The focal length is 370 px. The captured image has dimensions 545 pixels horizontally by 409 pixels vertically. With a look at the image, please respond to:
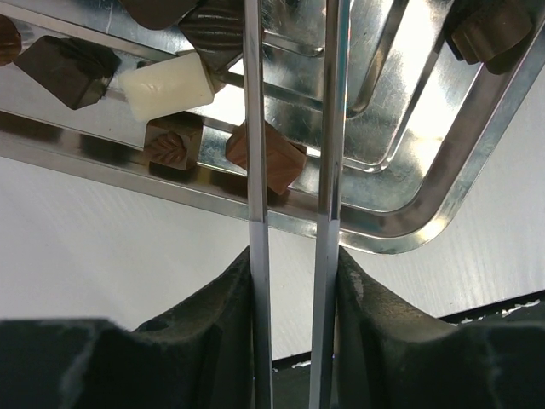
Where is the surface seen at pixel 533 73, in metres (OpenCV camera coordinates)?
(0.111, -0.056, 0.148)

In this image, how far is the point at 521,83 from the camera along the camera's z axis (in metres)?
0.151

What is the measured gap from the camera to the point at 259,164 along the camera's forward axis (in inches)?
4.31

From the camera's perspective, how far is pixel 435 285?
219 mm

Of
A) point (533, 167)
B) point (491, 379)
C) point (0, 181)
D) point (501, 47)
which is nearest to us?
point (491, 379)

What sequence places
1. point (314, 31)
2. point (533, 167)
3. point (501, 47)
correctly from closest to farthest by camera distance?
1. point (501, 47)
2. point (314, 31)
3. point (533, 167)

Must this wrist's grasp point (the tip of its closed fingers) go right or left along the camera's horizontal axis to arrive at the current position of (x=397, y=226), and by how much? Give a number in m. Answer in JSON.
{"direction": "right", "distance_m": 0.058}

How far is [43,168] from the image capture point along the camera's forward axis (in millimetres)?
200

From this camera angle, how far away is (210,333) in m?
0.071

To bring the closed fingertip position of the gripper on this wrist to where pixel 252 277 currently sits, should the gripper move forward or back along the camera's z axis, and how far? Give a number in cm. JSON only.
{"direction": "back", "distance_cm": 3.4}

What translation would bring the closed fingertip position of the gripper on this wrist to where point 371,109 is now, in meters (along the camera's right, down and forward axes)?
(0.038, -0.064, 0.022)

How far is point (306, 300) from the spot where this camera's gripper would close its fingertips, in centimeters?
9.3

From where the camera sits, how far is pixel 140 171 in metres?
0.186

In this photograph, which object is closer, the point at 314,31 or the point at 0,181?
the point at 314,31

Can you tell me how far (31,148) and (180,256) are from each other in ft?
0.300

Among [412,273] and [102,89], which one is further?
[412,273]

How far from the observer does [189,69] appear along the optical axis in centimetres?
15.3

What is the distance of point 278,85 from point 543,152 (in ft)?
0.448

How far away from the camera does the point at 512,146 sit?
17.4cm

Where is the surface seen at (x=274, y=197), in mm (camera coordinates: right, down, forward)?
(2, -4, 192)

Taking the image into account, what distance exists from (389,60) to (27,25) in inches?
6.24

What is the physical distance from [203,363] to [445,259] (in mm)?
184

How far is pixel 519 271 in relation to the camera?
210mm

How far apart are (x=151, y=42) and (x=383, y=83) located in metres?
0.105

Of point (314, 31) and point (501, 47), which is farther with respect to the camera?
point (314, 31)

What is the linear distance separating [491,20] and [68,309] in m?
0.281

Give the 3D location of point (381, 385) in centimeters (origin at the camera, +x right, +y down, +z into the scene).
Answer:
(1.9, 3.2, 6.4)
